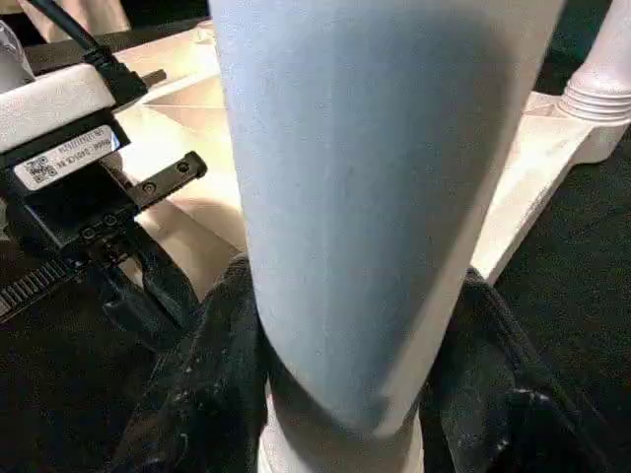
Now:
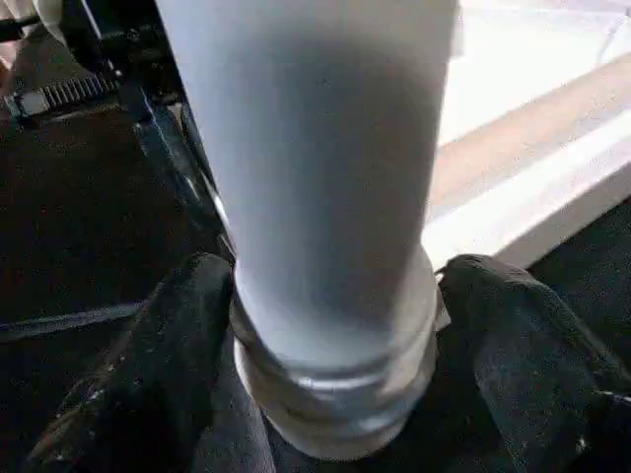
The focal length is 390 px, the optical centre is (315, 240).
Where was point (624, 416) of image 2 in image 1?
on the gripper
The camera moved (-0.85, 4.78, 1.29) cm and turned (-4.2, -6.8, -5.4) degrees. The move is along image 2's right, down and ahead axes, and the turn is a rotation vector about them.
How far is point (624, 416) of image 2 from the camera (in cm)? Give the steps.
Same point in image 1: it moves with the camera, so can't triangulate
Estimated depth ~ 5.4 cm
